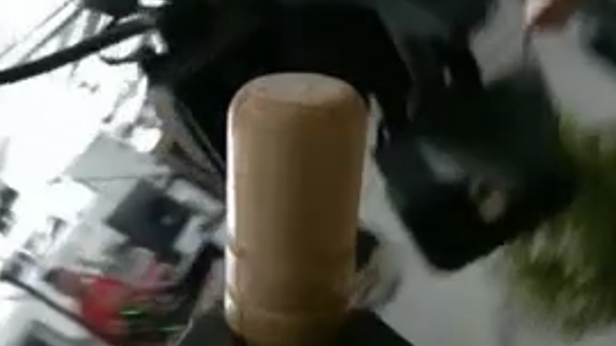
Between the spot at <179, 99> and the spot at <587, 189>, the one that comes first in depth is the spot at <179, 99>.
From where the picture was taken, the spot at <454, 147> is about 24.8 centimetres away.
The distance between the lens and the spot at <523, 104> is 24.7 centimetres.
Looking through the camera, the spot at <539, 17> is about 161.6 centimetres away.
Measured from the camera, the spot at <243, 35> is 26.0 centimetres away.
